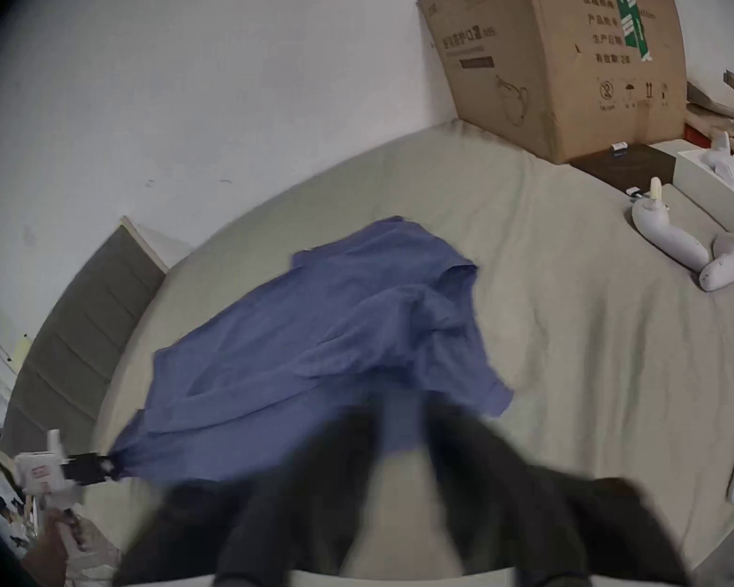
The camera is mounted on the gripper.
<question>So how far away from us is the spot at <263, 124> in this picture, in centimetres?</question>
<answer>Along the camera's viewing axis, the spot at <263, 124> is 81.1 cm out.</answer>
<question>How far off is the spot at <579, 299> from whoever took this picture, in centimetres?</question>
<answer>The distance from the camera to the spot at <579, 299> is 21.3 cm.</answer>
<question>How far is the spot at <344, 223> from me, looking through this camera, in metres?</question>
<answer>From the lens, the spot at <344, 223> is about 0.530 m away.</answer>
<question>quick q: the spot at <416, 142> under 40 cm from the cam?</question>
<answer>no</answer>
